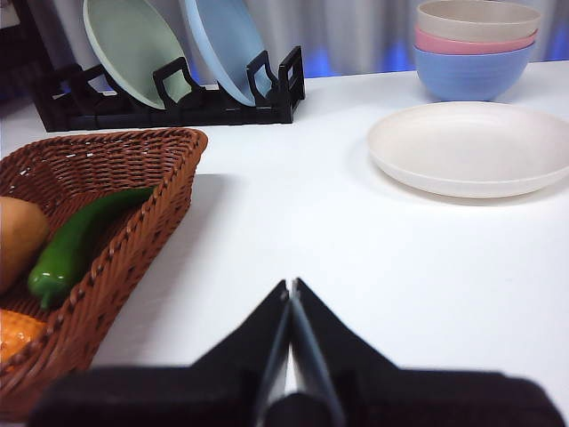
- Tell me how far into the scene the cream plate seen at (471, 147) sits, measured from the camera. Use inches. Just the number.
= 17.0
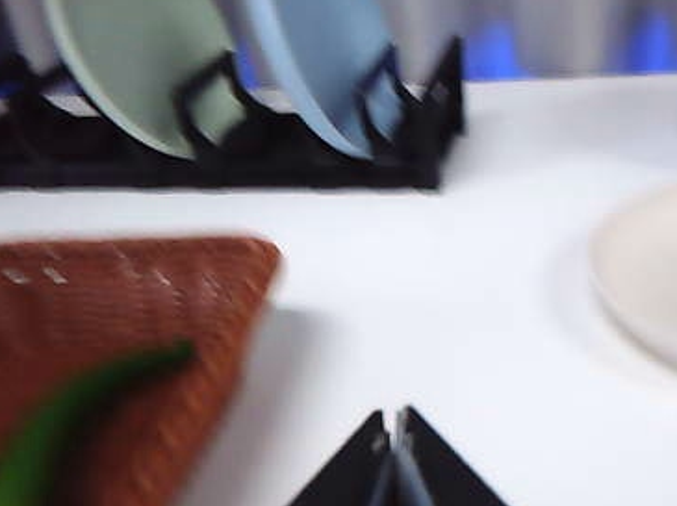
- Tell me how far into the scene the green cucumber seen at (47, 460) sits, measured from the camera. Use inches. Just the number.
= 13.6
